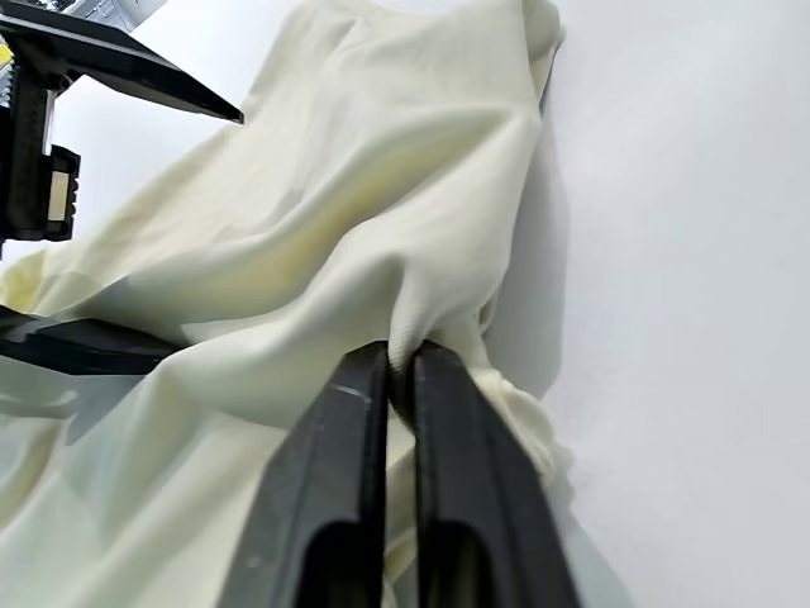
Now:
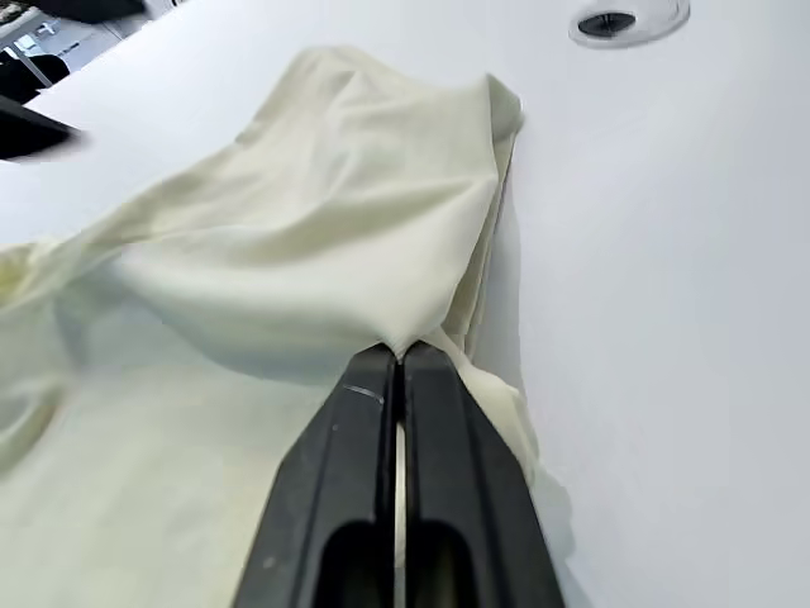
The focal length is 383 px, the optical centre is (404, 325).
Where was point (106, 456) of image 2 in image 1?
[108, 421]
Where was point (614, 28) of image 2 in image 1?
out of view
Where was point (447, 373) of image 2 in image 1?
on the gripper
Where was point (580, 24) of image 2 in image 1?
out of view
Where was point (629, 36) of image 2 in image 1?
out of view
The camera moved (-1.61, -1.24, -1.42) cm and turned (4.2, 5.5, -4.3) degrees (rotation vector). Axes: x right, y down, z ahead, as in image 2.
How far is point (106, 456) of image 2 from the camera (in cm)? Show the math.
Same point in image 1: (108, 421)
Lens distortion: small
Without the rotation = (108, 421) rotated by (-4.2, -5.5, 4.3) degrees = (29, 435)
Disparity in x = 29 - 106 = -77 px
Pixels from centre = 29 - 404 = -375 px
Depth = (focal length · move right - pixels from centre · move ahead) / disparity = (383 · (-1.61) - (-375) · (-1.42)) / (-77) = (-616.63 - 532.5) / (-77) = -1149.13 / (-77) = 14.9 cm
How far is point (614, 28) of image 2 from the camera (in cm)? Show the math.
Same point in image 1: out of view, so can't triangulate
Estimated depth ≈ 21.4 cm
